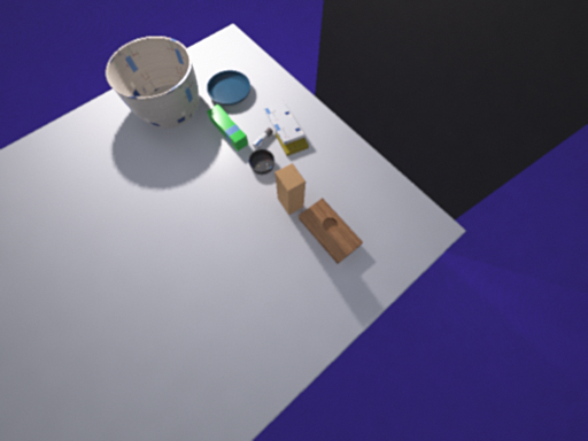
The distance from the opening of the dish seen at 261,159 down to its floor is 1.4 cm.
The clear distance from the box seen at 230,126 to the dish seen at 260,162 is 2.9 cm.
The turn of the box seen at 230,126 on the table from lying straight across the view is 50 degrees.
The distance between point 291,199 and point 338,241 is 10.8 cm.
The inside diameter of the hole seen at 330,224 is 2.8 cm.
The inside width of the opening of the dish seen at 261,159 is 4.8 cm.
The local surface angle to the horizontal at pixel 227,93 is 0 degrees.
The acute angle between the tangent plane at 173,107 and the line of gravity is 5 degrees.
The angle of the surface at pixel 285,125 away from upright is 81 degrees.
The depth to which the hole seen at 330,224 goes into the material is 0.8 cm.
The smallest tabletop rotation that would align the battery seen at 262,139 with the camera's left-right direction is 54 degrees.
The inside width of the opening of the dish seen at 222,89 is 8.8 cm.
